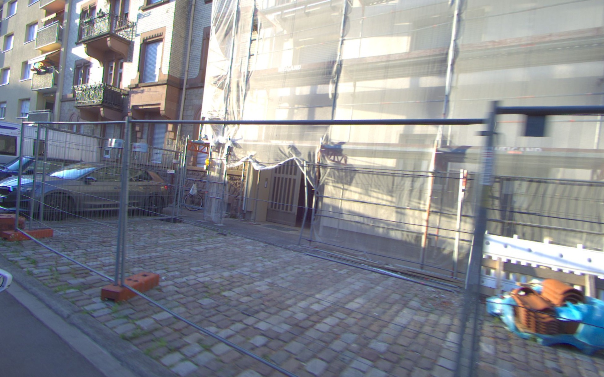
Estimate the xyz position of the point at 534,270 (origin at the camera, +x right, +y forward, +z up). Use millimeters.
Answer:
(3650, 4900, -1110)

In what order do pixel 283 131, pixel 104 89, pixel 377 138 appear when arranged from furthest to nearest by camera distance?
pixel 104 89 > pixel 283 131 > pixel 377 138

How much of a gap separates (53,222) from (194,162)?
6251 millimetres

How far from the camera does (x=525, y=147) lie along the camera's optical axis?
6730 mm

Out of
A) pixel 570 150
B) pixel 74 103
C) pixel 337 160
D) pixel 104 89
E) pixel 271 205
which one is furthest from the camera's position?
pixel 74 103

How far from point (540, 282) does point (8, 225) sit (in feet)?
28.3

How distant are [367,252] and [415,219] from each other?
2022mm

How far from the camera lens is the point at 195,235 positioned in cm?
748

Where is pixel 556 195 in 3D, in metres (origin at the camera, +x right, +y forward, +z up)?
(5.33, 6.54, 0.02)

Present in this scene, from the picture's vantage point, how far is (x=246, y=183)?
10993 millimetres

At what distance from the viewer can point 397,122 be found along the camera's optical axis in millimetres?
1914

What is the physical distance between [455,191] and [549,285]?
3.77 metres

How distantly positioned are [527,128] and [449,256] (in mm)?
6841

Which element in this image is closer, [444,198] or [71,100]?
[444,198]

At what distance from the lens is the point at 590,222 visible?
597 centimetres

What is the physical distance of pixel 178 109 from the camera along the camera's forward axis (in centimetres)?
1344

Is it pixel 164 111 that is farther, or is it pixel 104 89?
pixel 104 89

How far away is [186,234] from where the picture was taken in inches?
292

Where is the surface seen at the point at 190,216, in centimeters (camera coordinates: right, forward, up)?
(-366, 1009, -63)

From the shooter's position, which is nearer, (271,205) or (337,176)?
(337,176)

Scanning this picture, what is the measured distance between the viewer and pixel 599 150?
5918mm

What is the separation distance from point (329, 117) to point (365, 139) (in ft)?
22.6

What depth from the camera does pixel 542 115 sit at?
1421mm
